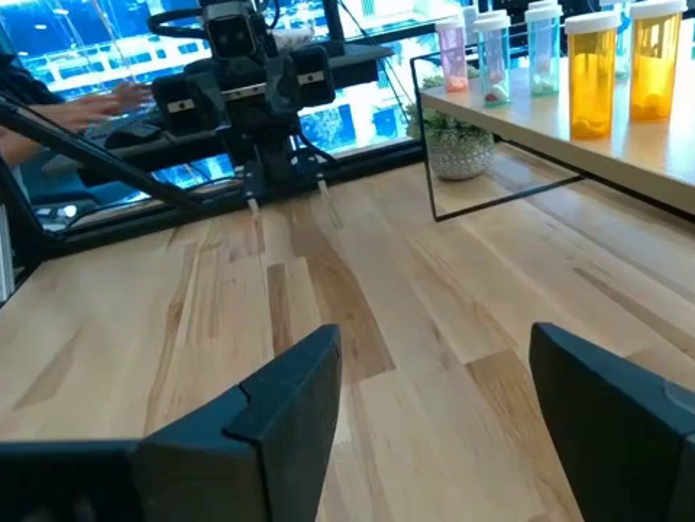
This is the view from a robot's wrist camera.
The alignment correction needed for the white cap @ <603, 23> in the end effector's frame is 9.0 cm right and 8.4 cm up.
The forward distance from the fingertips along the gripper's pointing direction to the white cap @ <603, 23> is 15.9 cm.
